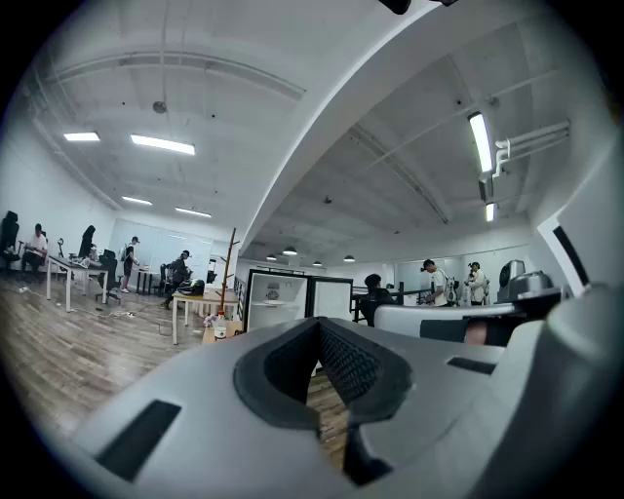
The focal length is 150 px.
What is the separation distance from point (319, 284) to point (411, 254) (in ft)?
18.279

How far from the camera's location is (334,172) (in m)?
2.953

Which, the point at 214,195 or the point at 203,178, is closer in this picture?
the point at 203,178

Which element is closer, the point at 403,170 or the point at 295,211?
the point at 403,170

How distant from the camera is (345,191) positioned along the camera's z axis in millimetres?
3552

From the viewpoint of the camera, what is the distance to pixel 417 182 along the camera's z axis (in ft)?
8.628

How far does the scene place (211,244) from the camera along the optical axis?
437.4 centimetres

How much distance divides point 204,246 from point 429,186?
6627 millimetres

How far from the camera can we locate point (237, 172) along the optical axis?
293.7cm

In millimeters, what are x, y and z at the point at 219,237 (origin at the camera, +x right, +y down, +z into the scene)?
(-3242, -370, 4607)

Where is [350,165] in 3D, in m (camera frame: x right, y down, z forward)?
(0.755, -1.682, 2.707)

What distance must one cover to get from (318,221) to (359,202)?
1.654m

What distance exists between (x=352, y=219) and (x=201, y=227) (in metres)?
5.235

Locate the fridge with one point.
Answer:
[276, 300]

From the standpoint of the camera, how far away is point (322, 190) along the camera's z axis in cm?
360.0

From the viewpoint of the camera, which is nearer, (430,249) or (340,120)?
(340,120)

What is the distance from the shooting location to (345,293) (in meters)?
1.099

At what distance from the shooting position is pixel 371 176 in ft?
9.734
